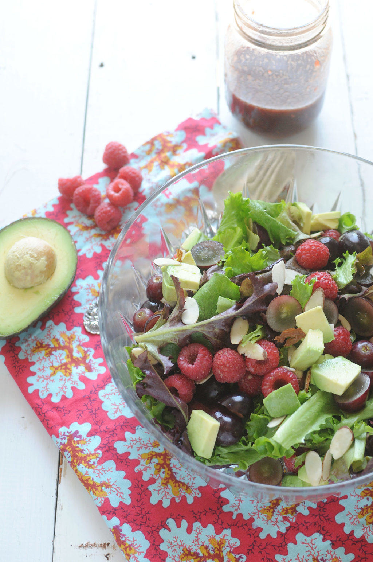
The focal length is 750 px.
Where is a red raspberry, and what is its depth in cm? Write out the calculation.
Position in the image: (195, 361)
Opposite edges: (189, 343), (201, 380)
Span in the image = sqrt((201 - 189)**2 + (380 - 343)**2) = 39 px
Actual span ~ 2.1 cm
Distance = focal length * actual span / span in the image = 750 * 2.1 / 39 = 40.4 cm
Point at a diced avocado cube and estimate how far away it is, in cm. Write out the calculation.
Position in the image: (334, 375)
Opposite edges: (310, 379), (360, 370)
Span in the image = sqrt((360 - 310)**2 + (379 - 370)**2) = 51 px
Actual span ~ 2.7 cm
Distance = focal length * actual span / span in the image = 750 * 2.7 / 51 = 39.7 cm
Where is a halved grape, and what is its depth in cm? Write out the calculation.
Position in the image: (282, 312)
Opposite edges: (272, 328), (294, 297)
Span in the image = sqrt((294 - 272)**2 + (328 - 297)**2) = 38 px
Actual span ~ 2.1 cm
Distance = focal length * actual span / span in the image = 750 * 2.1 / 38 = 41.4 cm
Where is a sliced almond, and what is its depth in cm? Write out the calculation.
Position in the image: (313, 467)
Opposite edges: (311, 451), (315, 486)
Span in the image = sqrt((315 - 311)**2 + (486 - 451)**2) = 35 px
Actual span ~ 1.9 cm
Distance = focal length * actual span / span in the image = 750 * 1.9 / 35 = 40.7 cm
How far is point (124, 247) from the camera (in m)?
0.48
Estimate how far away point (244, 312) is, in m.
0.41
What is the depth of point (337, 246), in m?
0.46
